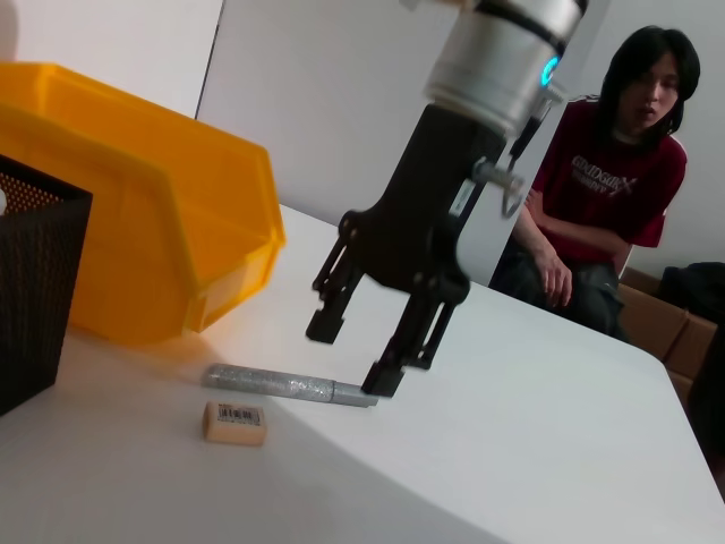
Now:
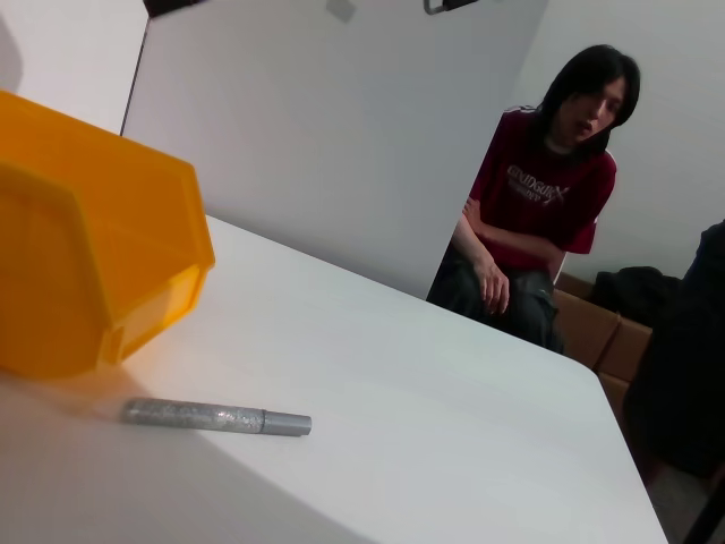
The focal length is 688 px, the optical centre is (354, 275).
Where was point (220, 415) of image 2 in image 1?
[293, 383]
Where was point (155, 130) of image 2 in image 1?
[227, 119]
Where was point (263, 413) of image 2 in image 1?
[333, 383]
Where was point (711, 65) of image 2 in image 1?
out of view
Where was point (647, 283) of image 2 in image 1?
[716, 279]
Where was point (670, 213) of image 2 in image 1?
out of view
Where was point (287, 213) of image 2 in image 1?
[351, 199]
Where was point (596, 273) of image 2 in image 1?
[663, 268]
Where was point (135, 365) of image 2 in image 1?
[213, 336]
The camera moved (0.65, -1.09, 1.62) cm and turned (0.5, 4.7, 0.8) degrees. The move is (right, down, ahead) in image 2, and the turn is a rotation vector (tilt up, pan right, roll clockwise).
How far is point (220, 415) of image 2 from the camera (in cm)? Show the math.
Same point in image 1: (293, 383)
Lens distortion: small
Without the rotation = (293, 383) rotated by (-0.5, -4.7, -0.8) degrees = (237, 392)
Shift in y = 392 - 415 = -23 px
Pixels from centre = 392 - 275 = 117 px
Depth = (focal length * move down - pixels from centre * move ahead) / shift = (688 * (-1.09) - 117 * 1.62) / (-23) = (-749.92 - 189.54) / (-23) = -939.46 / (-23) = 40.8 cm
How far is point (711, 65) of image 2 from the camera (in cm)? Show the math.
Same point in image 1: out of view, so can't triangulate
Estimated depth ~ 258.1 cm
